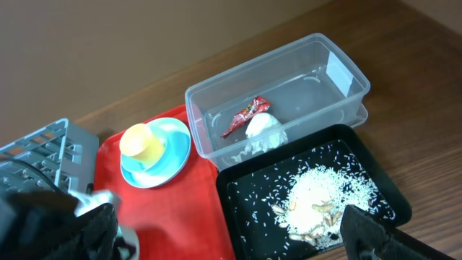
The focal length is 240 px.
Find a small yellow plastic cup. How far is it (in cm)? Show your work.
Location: (140, 144)
Endpoints: (123, 133), (162, 153)
Size in the image = sqrt((162 - 123)**2 + (153 - 133)**2) = 44 px
True size ~ 9.3 cm
Distance from the camera = focal length * true size / size in the image = 240 * 9.3 / 44 = 50.7 cm
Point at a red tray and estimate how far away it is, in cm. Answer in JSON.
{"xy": [172, 212], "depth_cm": 47.2}
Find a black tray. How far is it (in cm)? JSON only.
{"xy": [258, 240], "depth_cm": 39.8}
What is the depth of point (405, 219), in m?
0.339
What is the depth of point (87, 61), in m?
0.620
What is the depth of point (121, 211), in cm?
50.8
